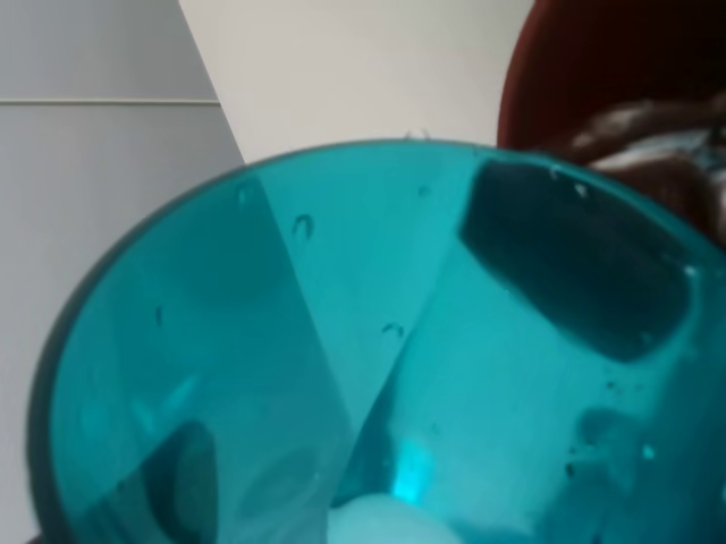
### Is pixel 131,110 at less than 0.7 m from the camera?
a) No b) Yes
b) Yes

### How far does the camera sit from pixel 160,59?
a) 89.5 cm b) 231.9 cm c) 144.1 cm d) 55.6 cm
d) 55.6 cm

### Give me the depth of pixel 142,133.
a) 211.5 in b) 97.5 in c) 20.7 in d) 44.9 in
c) 20.7 in

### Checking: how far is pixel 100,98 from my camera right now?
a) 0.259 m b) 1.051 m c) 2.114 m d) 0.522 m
d) 0.522 m

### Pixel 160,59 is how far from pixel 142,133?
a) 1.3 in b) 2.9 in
b) 2.9 in

